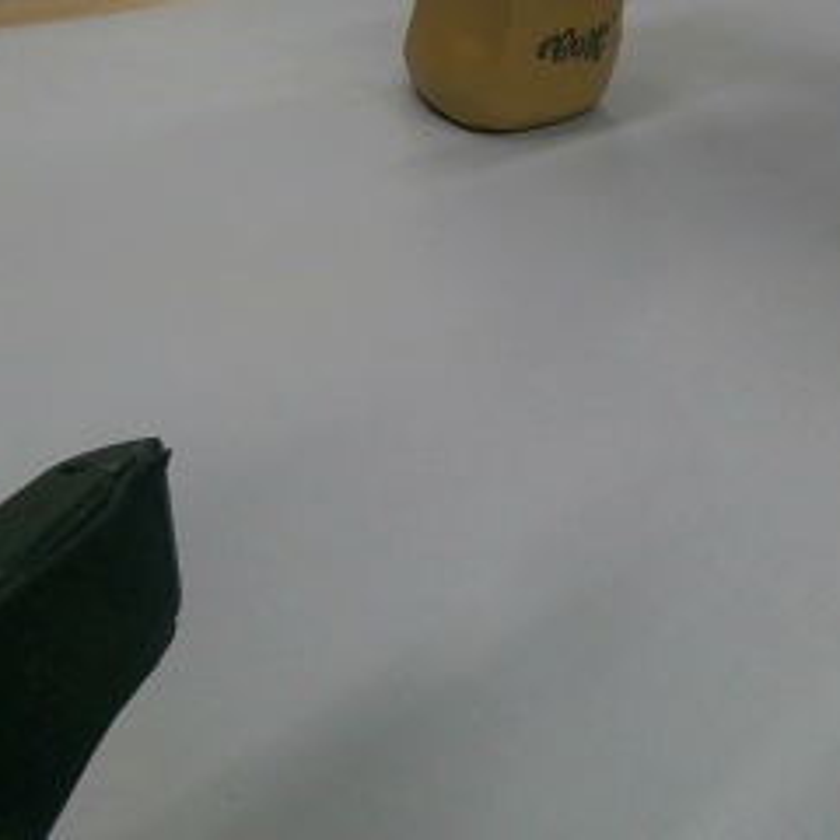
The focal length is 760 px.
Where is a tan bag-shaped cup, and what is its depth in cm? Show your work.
Pixel: (505, 57)
Endpoints: (407, 64), (610, 64)
Size in pixels = 610 - 407 = 203 px
Physical size ≈ 7.9 cm
Depth = focal length * physical size / size in pixels = 760 * 7.9 / 203 = 29.6 cm
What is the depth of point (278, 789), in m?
0.13
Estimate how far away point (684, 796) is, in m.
0.13
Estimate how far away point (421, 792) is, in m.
0.13
